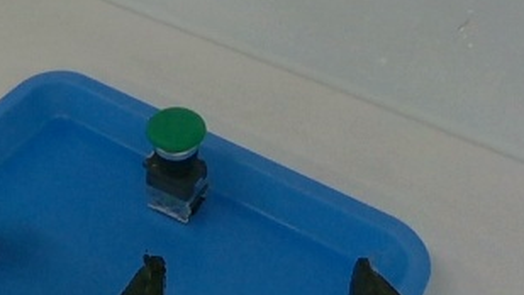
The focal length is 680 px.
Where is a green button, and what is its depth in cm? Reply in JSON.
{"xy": [173, 129], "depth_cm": 42.3}
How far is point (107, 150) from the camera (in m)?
0.513
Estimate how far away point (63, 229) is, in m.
0.459
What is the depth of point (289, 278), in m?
0.432
